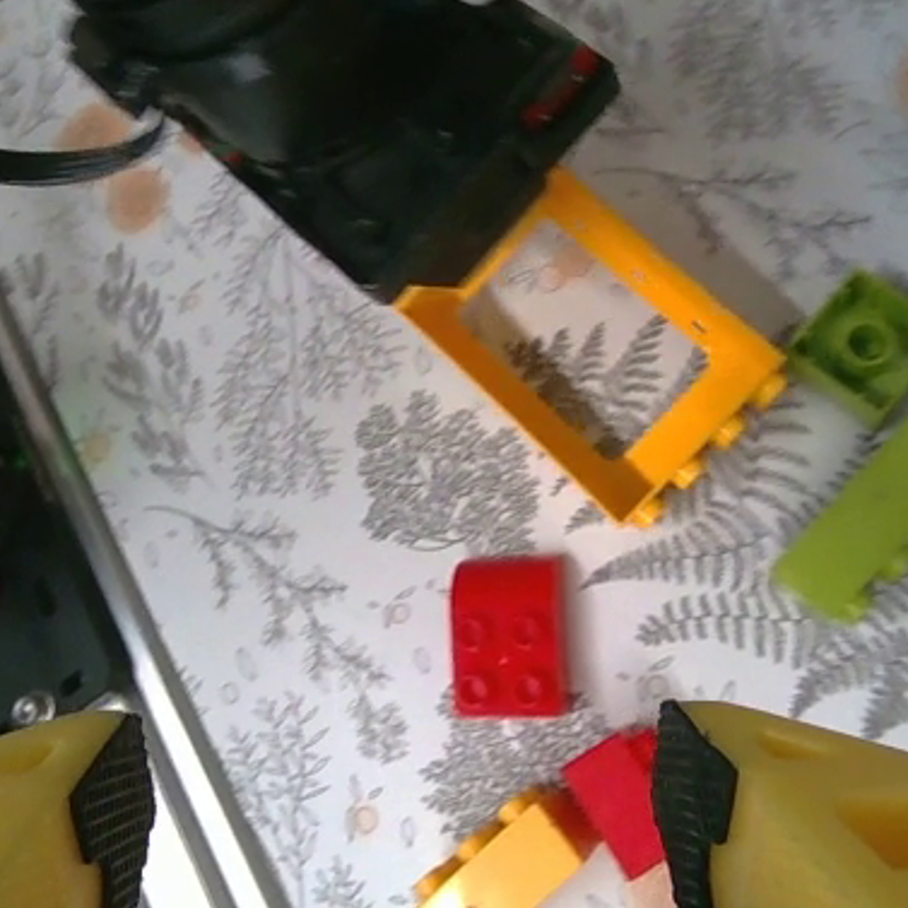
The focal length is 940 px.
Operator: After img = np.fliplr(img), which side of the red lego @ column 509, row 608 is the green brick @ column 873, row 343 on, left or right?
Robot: Left
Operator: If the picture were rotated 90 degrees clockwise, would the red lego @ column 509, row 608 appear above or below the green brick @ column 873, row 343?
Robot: Above
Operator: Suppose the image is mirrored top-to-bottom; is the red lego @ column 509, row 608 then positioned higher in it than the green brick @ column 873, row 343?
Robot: Yes
